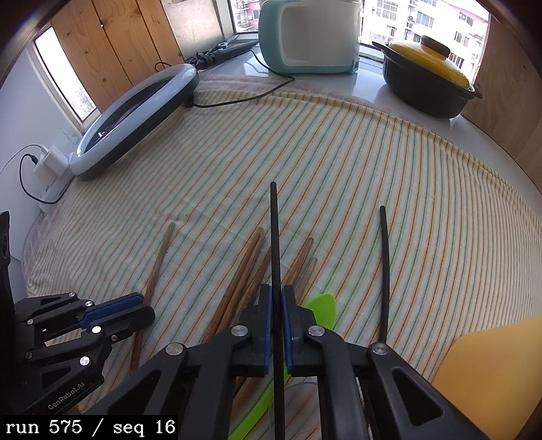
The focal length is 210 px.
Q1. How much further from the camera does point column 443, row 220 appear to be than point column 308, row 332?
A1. 0.06 meters

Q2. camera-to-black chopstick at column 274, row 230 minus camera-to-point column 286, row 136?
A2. -0.05 meters

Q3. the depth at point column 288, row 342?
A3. 0.08 meters

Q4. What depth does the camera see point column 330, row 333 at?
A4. 0.08 meters

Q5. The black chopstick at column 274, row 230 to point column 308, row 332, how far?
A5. 0.08 meters

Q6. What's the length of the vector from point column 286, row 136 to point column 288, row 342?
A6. 0.18 meters

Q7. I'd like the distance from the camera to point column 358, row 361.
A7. 0.07 meters

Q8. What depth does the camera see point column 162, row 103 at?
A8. 0.18 meters

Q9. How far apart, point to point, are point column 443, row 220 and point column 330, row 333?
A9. 0.15 meters

